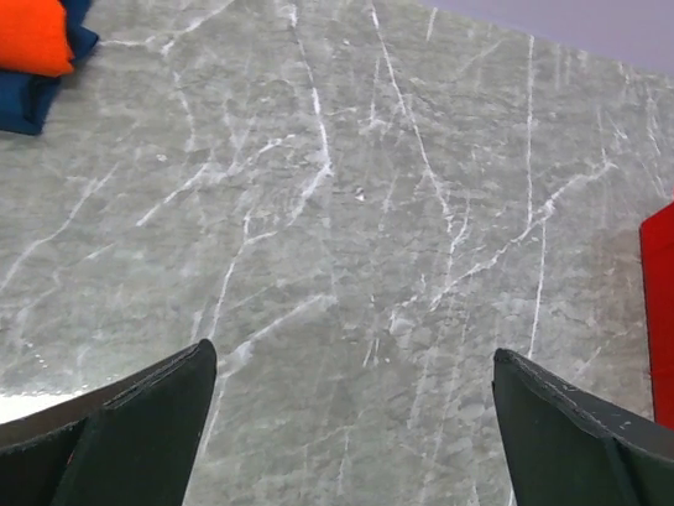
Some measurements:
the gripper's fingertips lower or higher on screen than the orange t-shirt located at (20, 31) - Lower.
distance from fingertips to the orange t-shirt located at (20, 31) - 375mm.
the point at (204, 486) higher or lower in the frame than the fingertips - Lower.
